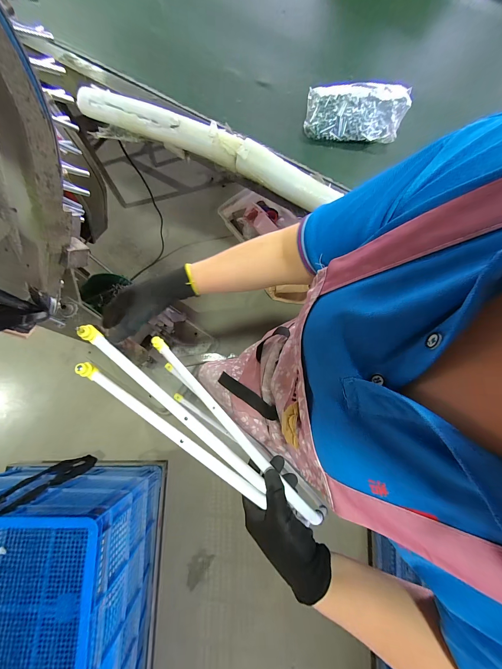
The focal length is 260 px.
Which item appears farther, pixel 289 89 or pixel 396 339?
pixel 289 89

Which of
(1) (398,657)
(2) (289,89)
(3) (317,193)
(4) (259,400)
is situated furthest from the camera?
(2) (289,89)

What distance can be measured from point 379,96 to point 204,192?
1361mm

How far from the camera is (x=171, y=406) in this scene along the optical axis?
1.253ft

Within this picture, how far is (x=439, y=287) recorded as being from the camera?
0.171 metres

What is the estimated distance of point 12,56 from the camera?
0.136 metres

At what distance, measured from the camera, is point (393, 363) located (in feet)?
0.645

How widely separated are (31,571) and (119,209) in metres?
1.921

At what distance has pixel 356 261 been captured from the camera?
0.756 feet

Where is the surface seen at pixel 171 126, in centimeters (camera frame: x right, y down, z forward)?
(-22.1, -57.4, 71.6)

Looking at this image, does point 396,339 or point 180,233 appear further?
point 180,233

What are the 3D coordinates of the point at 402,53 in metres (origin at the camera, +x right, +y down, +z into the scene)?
(0.555, -1.027, 0.949)

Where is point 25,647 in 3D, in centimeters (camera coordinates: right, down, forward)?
(-93.0, 129.2, 107.1)

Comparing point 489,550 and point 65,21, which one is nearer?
point 489,550

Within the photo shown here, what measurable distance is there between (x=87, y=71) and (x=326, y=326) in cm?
106.7

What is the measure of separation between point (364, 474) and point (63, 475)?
1217 mm

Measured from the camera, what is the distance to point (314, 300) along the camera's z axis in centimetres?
25.7

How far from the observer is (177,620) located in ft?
3.661

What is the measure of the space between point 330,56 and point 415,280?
1.175m

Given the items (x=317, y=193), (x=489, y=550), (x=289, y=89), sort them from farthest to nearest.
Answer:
1. (x=289, y=89)
2. (x=317, y=193)
3. (x=489, y=550)

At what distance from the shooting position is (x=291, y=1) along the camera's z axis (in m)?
0.921

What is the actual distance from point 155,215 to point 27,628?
2.069 meters

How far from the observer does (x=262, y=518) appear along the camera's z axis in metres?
0.333
